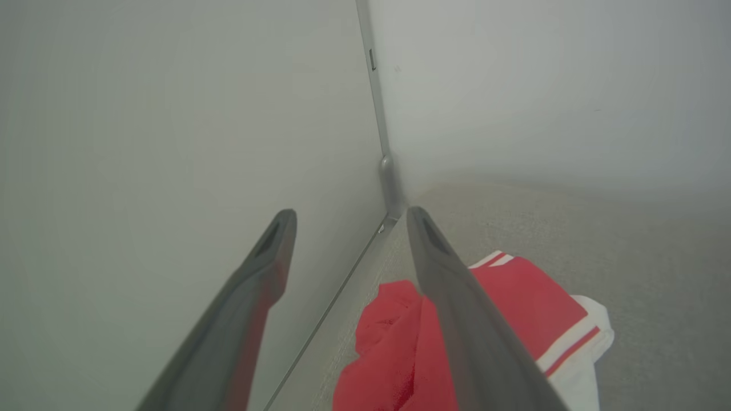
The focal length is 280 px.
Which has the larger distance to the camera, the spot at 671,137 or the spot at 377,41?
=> the spot at 377,41
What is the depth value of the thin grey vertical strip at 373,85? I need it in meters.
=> about 0.522 m
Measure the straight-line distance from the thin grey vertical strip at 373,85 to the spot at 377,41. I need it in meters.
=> about 0.075 m
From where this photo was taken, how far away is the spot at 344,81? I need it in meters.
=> about 0.449 m
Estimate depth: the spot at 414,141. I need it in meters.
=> about 0.592 m
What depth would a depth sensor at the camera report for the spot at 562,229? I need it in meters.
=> about 0.324 m
